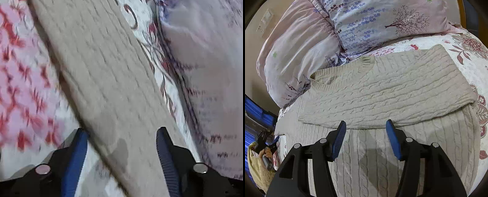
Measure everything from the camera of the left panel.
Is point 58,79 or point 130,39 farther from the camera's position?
point 130,39

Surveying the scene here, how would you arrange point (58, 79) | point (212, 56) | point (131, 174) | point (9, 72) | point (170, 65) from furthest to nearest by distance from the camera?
1. point (170, 65)
2. point (212, 56)
3. point (131, 174)
4. point (58, 79)
5. point (9, 72)

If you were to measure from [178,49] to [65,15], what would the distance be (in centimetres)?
15.9

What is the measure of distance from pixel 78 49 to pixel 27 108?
52 mm

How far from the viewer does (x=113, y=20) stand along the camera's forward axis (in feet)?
0.52

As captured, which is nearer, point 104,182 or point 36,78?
point 36,78

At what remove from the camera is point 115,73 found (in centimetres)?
14.5

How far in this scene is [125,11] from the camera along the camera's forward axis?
18.3 cm

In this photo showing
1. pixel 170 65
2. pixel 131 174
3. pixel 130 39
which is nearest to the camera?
pixel 131 174

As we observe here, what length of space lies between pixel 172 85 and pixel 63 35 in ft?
0.55

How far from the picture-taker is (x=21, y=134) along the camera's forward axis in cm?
8.4

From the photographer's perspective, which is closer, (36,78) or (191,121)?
(36,78)

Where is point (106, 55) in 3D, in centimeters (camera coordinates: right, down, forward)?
(-1.1, -3.2, 14.1)

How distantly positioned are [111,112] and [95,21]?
0.07 metres

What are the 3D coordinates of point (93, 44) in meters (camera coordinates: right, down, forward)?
(-0.020, -0.039, 0.132)

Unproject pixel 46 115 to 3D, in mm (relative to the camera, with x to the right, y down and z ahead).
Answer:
(-41, 9, 98)

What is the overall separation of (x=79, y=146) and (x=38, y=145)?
0.85 inches

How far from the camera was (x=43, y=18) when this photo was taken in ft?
0.34

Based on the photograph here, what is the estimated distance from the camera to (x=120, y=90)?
0.478 ft

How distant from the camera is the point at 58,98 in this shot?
0.11 m

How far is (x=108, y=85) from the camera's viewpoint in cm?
13.7

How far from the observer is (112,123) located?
132 millimetres

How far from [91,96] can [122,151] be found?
4.6cm
